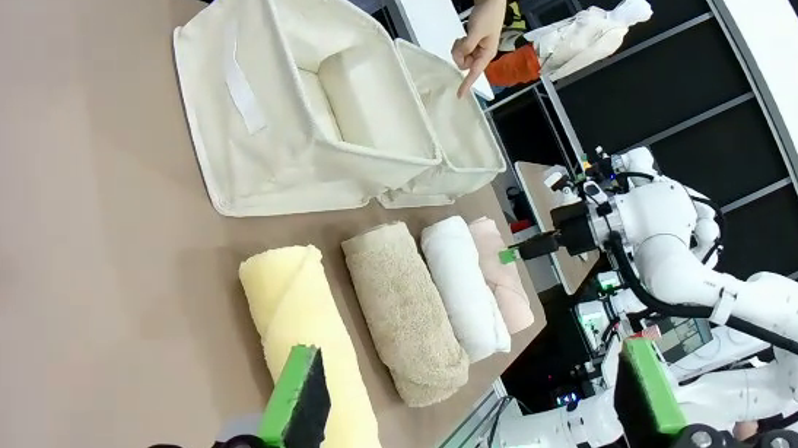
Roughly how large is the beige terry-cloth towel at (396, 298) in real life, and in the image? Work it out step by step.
Actual size ≈ 20.2 cm
Endpoints: (367, 232), (442, 399)
Size in pixels = √((442 − 367)² + (399 − 232)²) = 183 px
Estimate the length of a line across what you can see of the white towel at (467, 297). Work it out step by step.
Actual size ≈ 20.9 cm
Endpoints: (439, 223), (489, 355)
Size in pixels = √((489 − 439)² + (355 − 223)²) = 141 px
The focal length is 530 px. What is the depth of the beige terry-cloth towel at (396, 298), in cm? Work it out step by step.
Depth = focal length × actual size ÷ size in pixels = 530 × 20.2 ÷ 183 = 58.5 cm
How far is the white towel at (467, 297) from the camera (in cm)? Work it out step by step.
Depth = focal length × actual size ÷ size in pixels = 530 × 20.9 ÷ 141 = 78.6 cm
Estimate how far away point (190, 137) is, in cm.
45.8
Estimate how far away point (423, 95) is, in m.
0.990
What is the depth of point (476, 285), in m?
0.771
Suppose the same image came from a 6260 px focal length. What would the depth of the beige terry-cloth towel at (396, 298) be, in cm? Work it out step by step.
Depth = focal length × actual size ÷ size in pixels = 6260 × 20.2 ÷ 183 = 691.0 cm
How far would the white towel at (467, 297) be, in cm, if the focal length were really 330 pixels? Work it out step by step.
Depth = focal length × actual size ÷ size in pixels = 330 × 20.9 ÷ 141 = 48.9 cm
